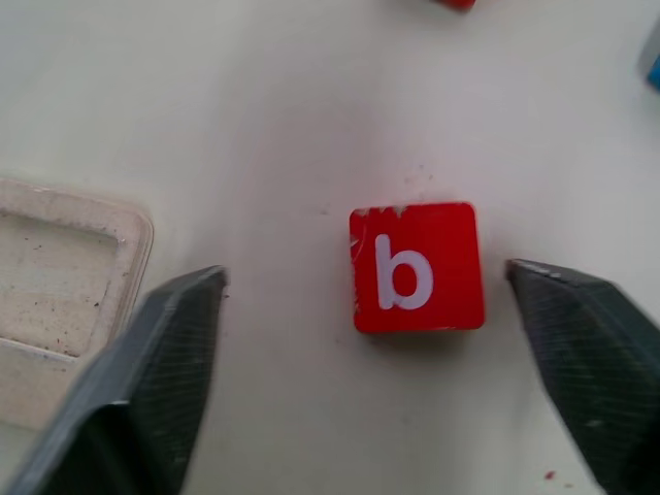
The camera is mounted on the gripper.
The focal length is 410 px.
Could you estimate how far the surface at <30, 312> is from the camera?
It's 11.0 centimeters away.
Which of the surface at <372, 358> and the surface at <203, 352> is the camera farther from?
That would be the surface at <372, 358>.
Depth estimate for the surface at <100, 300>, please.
Roughly 10.8 centimeters.
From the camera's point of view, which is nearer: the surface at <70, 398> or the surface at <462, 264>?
The surface at <70, 398>, it seems.
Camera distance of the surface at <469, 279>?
Maybe 9.4 centimeters.
